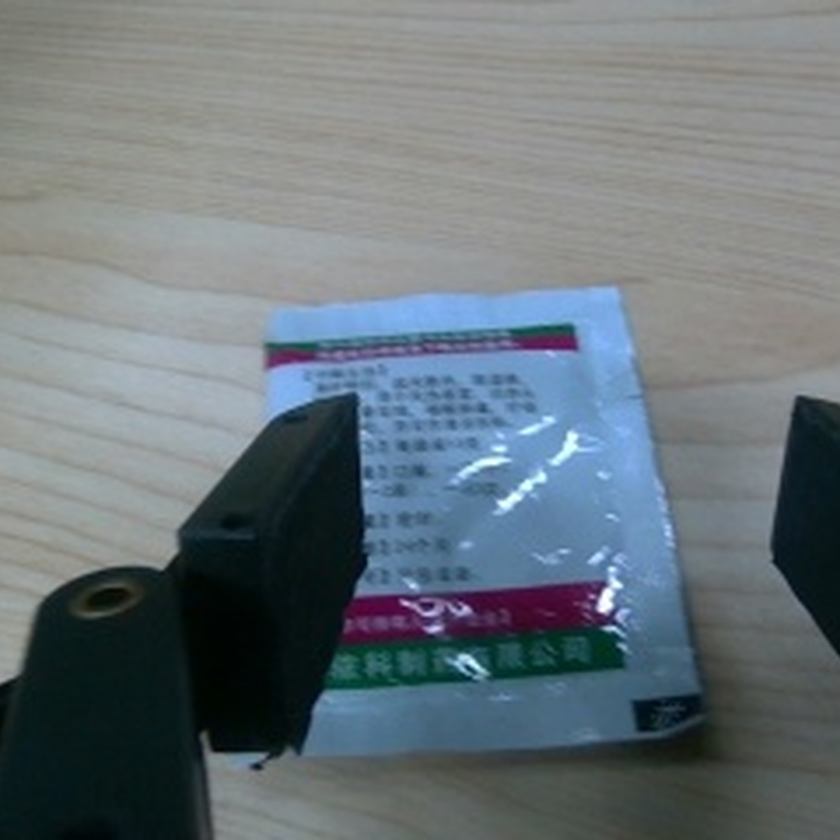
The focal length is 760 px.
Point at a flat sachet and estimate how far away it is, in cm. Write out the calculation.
Pixel: (491, 526)
Endpoints: (458, 295), (505, 751)
Size in pixels = √((505 − 458)² + (751 − 295)²) = 458 px
True size ≈ 8.3 cm
Depth = focal length × true size ÷ size in pixels = 760 × 8.3 ÷ 458 = 13.8 cm
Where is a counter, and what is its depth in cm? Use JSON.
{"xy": [810, 211], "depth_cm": 15.9}
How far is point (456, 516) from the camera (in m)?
0.13
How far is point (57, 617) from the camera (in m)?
0.06
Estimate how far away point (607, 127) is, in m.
0.17
